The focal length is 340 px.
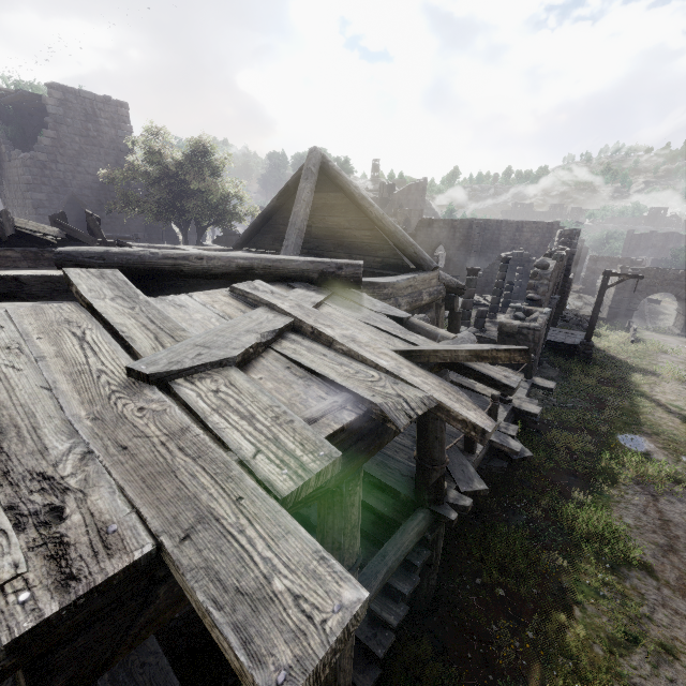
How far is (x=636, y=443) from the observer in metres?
10.7

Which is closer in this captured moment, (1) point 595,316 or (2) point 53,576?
(2) point 53,576

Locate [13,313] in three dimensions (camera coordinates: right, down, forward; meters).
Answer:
(-2.59, -0.23, 2.70)

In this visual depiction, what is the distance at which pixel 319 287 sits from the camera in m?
5.14

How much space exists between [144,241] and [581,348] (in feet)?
93.3

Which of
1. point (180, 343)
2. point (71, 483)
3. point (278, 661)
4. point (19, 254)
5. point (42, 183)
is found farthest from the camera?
point (42, 183)

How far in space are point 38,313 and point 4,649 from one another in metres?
2.51

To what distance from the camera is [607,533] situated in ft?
23.8

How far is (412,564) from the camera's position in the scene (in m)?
4.87

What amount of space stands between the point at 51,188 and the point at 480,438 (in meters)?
26.7

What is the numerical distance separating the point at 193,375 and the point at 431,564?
5.12 m

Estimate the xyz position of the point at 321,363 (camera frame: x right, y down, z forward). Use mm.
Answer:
(-189, 180, 2953)

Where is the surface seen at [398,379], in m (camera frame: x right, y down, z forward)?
(0.47, 0.32, 2.93)

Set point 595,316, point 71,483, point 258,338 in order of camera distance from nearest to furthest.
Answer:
point 71,483, point 258,338, point 595,316

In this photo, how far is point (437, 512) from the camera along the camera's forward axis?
5.16m

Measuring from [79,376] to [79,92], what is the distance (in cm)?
2680

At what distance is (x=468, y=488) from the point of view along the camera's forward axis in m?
5.74

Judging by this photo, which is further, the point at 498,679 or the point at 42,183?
the point at 42,183

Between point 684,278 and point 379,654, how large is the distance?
4020cm

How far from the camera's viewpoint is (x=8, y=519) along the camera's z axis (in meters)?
1.37

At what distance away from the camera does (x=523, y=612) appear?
5.94 metres

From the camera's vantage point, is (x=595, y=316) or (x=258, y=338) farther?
(x=595, y=316)

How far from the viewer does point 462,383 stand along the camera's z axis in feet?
32.0
